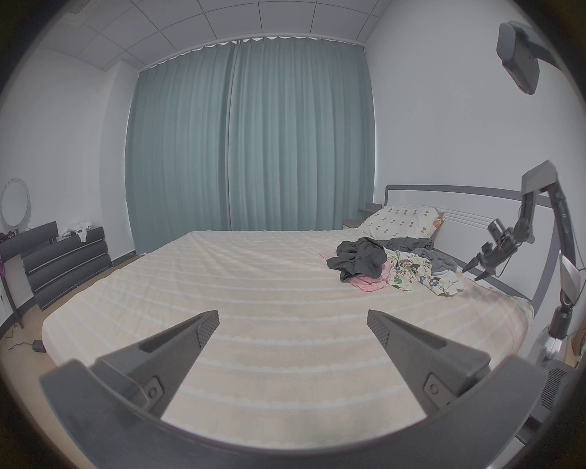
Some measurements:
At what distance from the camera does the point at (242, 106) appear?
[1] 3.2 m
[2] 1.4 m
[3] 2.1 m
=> 2
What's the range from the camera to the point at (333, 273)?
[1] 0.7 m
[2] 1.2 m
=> 1
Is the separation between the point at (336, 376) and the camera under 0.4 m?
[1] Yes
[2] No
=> 1
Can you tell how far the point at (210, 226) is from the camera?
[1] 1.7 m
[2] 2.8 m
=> 1
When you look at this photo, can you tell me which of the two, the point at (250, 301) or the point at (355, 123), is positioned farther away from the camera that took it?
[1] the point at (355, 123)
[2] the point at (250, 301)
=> 1
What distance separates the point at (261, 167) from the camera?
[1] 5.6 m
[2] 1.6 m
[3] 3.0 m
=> 2
